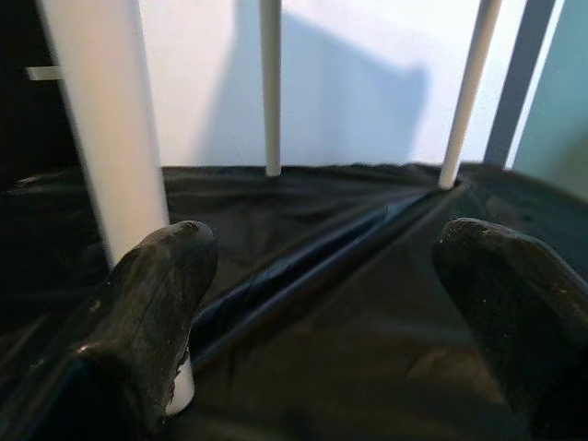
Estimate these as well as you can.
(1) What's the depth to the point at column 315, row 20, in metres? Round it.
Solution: About 0.71m.
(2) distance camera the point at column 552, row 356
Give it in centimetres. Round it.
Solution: About 6cm.
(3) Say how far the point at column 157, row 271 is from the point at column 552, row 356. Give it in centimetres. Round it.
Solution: About 7cm.
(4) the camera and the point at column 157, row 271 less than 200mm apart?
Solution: Yes.
